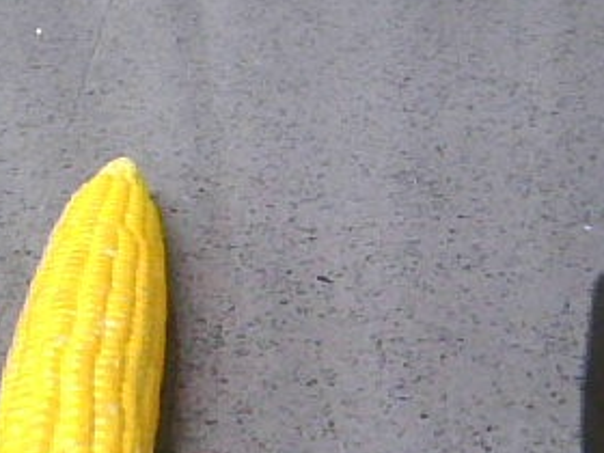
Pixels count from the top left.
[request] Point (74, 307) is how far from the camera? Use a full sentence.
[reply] The estimated depth of point (74, 307) from the camera is 0.336 meters.
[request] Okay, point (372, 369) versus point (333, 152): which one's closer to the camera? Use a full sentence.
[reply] Of point (372, 369) and point (333, 152), the camera is closer to point (372, 369).
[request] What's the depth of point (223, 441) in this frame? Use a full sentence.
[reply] As far as I can tell, point (223, 441) is 0.356 meters from the camera.
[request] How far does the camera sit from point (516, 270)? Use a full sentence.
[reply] The photo places point (516, 270) at a depth of 0.412 meters.
